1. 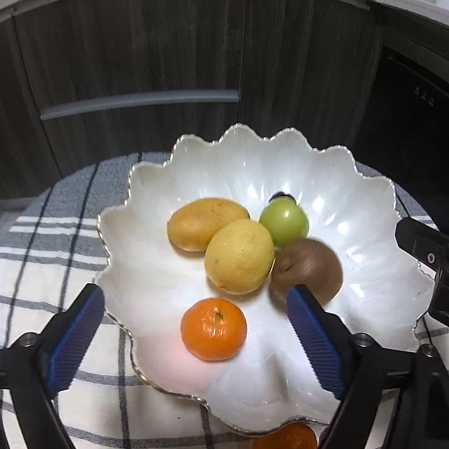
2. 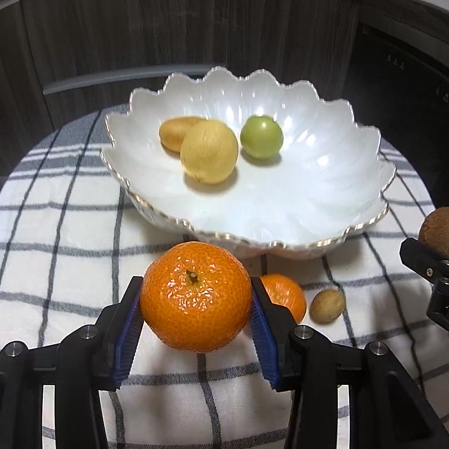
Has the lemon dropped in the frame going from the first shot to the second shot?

No.

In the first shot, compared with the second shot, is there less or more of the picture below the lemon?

Less.

